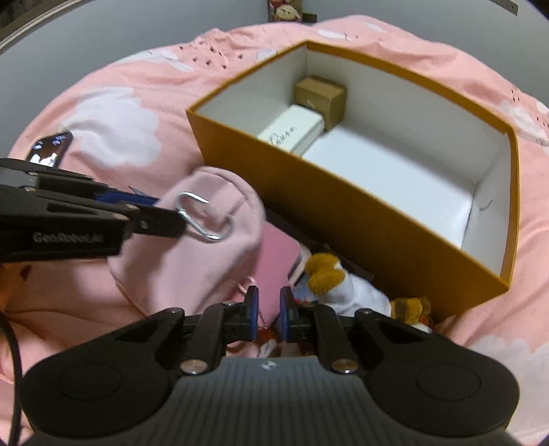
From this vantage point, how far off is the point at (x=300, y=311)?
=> roughly 9.6 cm
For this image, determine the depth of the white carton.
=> roughly 30.4 cm
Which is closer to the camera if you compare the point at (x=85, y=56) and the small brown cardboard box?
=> the small brown cardboard box
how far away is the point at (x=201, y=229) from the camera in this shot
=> roughly 16.6 cm
